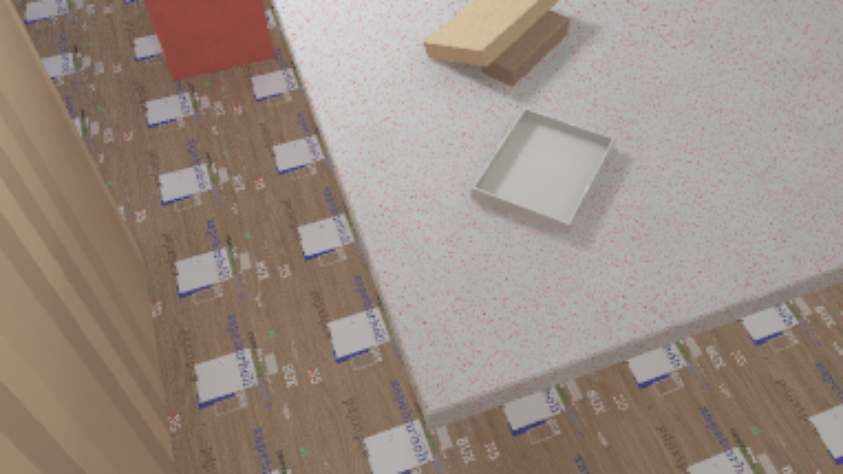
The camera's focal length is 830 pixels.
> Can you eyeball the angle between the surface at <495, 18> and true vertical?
71 deg
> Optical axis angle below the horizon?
52 deg
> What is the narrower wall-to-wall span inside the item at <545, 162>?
0.088 m
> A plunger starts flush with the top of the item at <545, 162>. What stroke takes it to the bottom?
0.012 m
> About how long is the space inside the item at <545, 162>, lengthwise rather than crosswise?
0.109 m
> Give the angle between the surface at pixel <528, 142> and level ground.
1 deg
